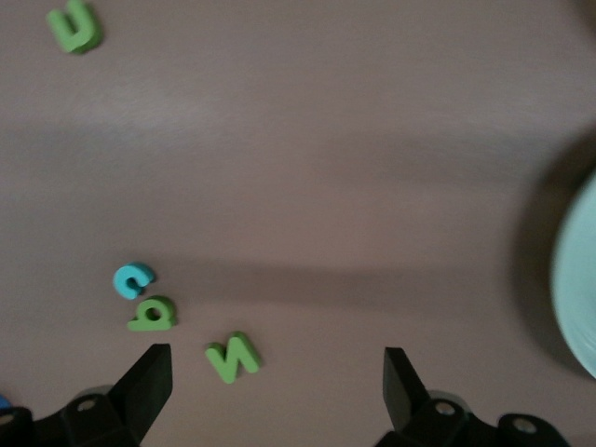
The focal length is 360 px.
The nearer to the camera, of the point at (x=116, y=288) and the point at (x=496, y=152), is the point at (x=496, y=152).
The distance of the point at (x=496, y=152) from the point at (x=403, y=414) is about 17 cm.
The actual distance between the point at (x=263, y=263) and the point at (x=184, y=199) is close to 7 cm.
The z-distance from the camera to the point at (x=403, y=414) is 12 cm.
